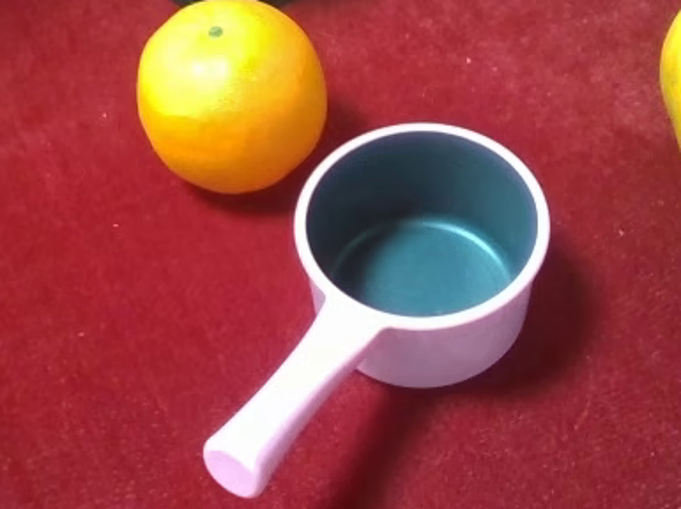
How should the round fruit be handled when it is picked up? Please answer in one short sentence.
Grasp it gently around its sides so that it is neither bruised nor allowed to roll away.
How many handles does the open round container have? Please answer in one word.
One
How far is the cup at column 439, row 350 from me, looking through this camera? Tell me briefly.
35.1 cm from the camera.
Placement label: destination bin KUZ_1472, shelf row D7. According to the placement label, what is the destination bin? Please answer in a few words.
Bin KUZ_1472
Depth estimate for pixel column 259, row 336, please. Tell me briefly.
The depth is 39.5 cm.
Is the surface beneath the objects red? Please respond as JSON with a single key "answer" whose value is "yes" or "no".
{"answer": "yes"}
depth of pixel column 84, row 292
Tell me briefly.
Roughly 40.8 cm.
